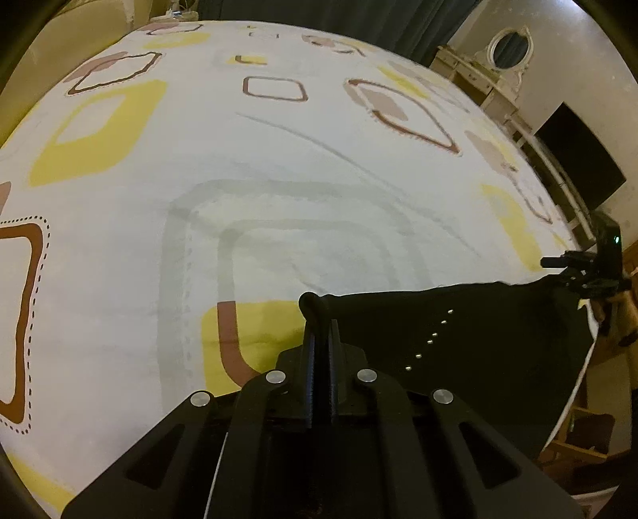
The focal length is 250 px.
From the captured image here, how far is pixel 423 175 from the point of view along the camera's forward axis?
1.054 feet

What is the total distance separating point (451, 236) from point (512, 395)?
8.30 inches

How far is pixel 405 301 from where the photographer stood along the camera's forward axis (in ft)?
0.668

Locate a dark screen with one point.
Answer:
(578, 156)

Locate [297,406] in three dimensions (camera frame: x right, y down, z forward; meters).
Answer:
(-0.007, 0.043, 0.066)

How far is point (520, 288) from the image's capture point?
0.931ft

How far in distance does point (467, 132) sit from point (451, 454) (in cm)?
79.8

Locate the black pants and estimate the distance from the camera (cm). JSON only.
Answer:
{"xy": [471, 343], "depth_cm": 19.7}

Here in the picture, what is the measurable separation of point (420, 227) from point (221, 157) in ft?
0.768

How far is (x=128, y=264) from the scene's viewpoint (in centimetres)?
14.9

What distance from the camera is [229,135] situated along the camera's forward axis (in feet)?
0.793

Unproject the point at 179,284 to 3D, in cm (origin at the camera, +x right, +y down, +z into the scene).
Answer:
(-10.4, 1.3, 15.9)

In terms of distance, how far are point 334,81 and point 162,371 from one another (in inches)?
22.18

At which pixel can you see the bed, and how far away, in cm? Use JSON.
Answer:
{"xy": [279, 180], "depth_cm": 23.1}

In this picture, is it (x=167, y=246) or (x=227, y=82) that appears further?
(x=227, y=82)

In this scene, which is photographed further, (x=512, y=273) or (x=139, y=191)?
(x=512, y=273)

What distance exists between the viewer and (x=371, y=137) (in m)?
0.325

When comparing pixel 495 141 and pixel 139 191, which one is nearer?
pixel 139 191

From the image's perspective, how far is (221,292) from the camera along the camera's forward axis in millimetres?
167

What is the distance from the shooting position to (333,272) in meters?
0.202

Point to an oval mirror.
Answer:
(507, 48)
